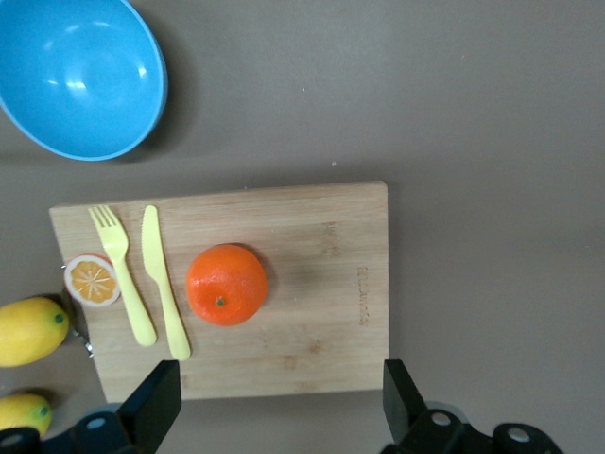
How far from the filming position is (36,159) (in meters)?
0.35

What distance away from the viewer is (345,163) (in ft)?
1.16

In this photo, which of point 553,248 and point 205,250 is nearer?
point 205,250

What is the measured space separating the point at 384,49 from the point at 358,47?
0.02 metres

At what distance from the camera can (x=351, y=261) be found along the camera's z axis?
37.2 centimetres

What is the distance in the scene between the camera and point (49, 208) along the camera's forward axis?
14.53 inches

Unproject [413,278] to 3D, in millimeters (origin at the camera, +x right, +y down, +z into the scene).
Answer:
(115, 51, 390)

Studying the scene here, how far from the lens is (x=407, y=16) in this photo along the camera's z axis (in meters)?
0.32

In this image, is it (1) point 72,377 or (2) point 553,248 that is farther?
(1) point 72,377

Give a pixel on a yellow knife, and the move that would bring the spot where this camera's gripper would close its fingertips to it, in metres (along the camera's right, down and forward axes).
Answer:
(165, 284), offset (-0.134, -0.007, 0.212)

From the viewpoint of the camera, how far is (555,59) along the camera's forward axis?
0.33 metres

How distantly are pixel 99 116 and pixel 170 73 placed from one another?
7.5 centimetres

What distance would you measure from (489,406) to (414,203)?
275mm

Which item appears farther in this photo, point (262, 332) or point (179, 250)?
point (262, 332)

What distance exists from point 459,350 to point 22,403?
0.50 meters

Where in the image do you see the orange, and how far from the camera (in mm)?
[227,284], 320 mm

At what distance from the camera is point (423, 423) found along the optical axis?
0.342 feet

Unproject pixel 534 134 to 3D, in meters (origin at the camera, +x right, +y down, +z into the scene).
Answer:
(0.217, -0.091, 0.345)

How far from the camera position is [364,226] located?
0.36 m
